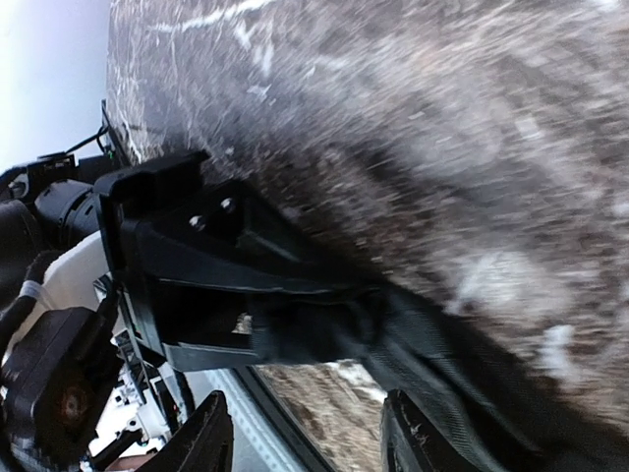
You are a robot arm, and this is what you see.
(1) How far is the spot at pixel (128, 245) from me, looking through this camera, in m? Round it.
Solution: 0.12
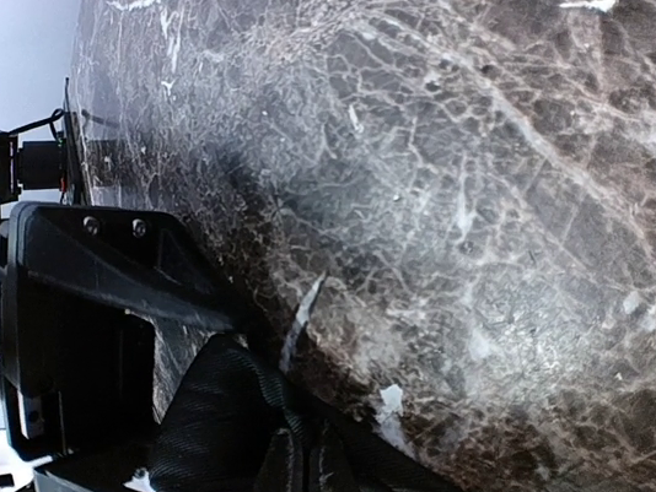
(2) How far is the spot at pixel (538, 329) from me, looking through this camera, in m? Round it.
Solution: 0.06
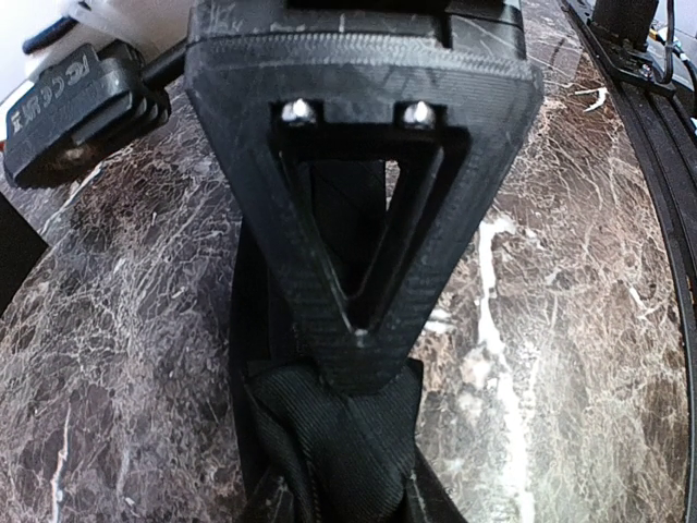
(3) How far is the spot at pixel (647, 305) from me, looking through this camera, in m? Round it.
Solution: 0.12
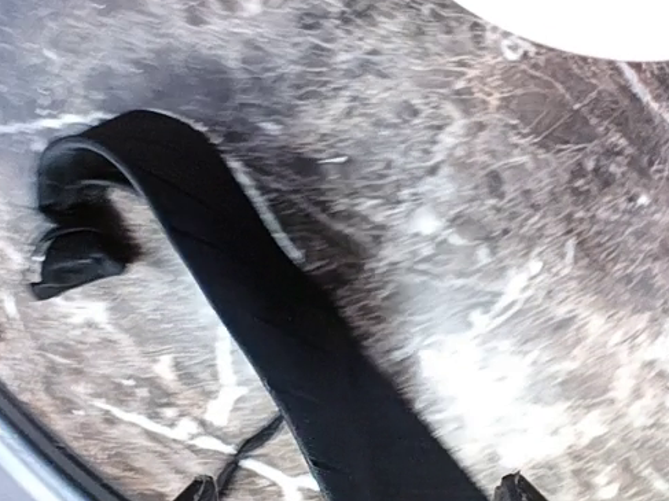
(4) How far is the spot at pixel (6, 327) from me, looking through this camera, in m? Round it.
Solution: 0.29
